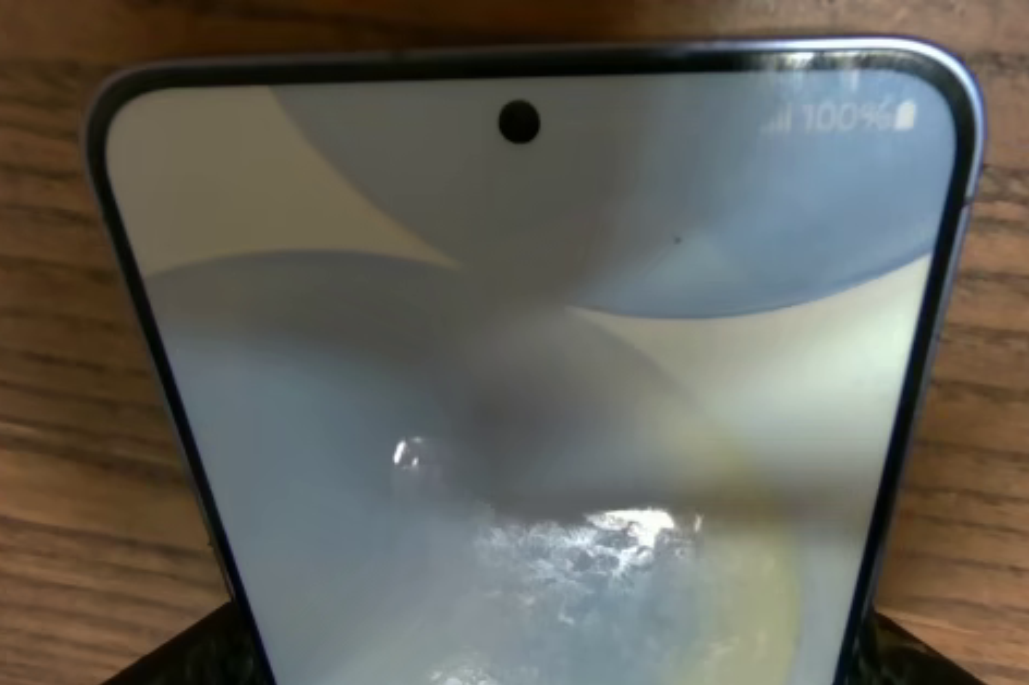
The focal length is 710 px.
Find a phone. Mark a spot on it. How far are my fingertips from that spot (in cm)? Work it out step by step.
Where the fingertips would meet: at (558, 645), depth ≈ 9.5 cm
Phone: at (537, 280), depth ≈ 6.4 cm
Forward = object depth − fingertip depth = 6.4 − 9.5 = -3.1 cm
Right of the fingertips ≈ -0.2 cm
Down from the fingertips ≈ -4.4 cm
Total distance = √(forward² + right² + down²) = √((-3.1)² + (-0.2)² + (-4.4)²) = 5.4 cm
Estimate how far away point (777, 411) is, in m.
0.070
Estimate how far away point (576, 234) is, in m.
0.062
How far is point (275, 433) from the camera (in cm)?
7.3
